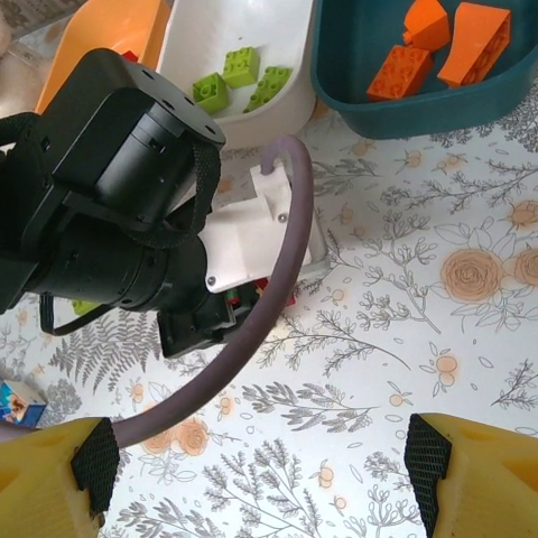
<question>From the camera's spot, on which side of the smaller lime green brick at <242, 66> should I tell someone to look for the orange brick at <404, 72>, right or left?</question>
<answer>right</answer>
<question>Which way, left or right, should the view swing so the shot moves off the smaller lime green brick at <242, 66> and onto the orange brick at <404, 72>?</question>
<answer>right</answer>
